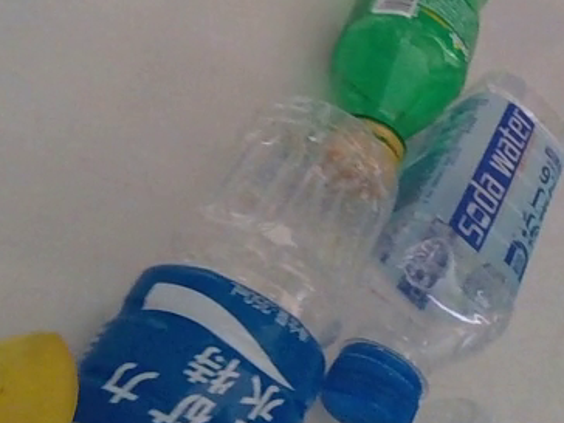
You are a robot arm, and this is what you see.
(1) If the arm must grab whichever item is horizontally nearer the left edge of the image, which does it take, the blue-and-white label seen at (202, 377) or the blue cap seen at (374, 388)?
Solution: The blue-and-white label
(2) If objects in the photo were listed from top to bottom, which of the green bottle seen at (405, 44) or the blue-and-white label seen at (202, 377) would come later?
Solution: The blue-and-white label
(3) If the picture were mirrored vertically, on which side of the blue-and-white label seen at (202, 377) would the blue cap seen at (374, 388) show up, right or left?
Solution: Right
(4) Is the right half of the image free of the green bottle seen at (405, 44)?
Solution: No
(5) Which wording, farther from or closer to, turns 'the green bottle seen at (405, 44) is ___ the lens than the blue-and-white label seen at (202, 377)' into an incorrect statement?
Solution: Closer to
